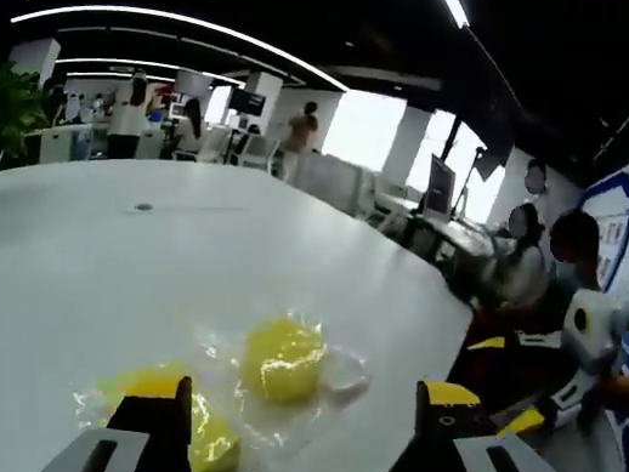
**Tell me the distance from the viewpoint to point (500, 194). Tell me briefly.**
Its depth is about 3.452 meters.

**How much distance lies between point (428, 74) and point (117, 266), point to point? Tell me briefly.**
Just about 4.415 meters.

**Which one is more in the foreground, point (94, 187) or point (428, 74)? Tell me briefly.**
It looks like point (94, 187) is nearer.

